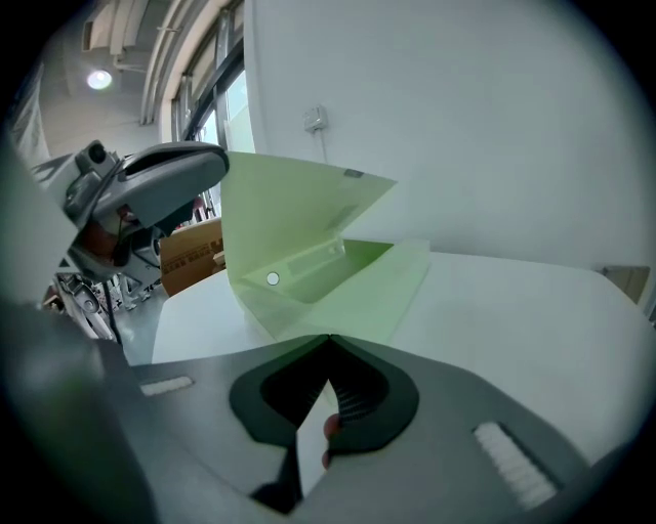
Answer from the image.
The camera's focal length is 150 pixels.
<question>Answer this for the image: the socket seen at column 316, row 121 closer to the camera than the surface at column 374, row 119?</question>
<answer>No.</answer>
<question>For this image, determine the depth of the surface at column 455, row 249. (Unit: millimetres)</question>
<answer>400</answer>
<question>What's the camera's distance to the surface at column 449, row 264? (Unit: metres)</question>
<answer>0.335</answer>
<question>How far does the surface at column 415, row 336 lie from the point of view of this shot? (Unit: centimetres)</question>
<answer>19.3</answer>
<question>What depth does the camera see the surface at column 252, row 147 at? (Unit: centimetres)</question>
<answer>111.1</answer>
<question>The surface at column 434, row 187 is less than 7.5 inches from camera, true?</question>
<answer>No.</answer>
